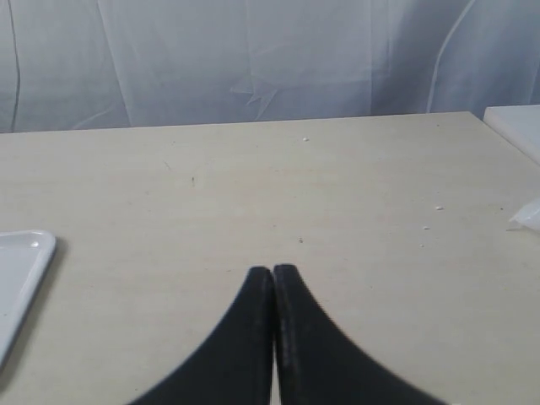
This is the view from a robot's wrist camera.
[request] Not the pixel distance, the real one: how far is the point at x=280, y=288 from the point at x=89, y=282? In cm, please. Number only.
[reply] 32.7
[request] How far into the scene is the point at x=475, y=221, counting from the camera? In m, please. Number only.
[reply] 0.432
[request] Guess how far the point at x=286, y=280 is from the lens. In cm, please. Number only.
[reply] 10.4
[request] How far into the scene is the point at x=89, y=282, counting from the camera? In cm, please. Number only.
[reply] 37.6
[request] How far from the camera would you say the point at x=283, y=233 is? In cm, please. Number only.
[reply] 42.5
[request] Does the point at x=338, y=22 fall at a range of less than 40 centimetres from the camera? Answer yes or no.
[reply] no
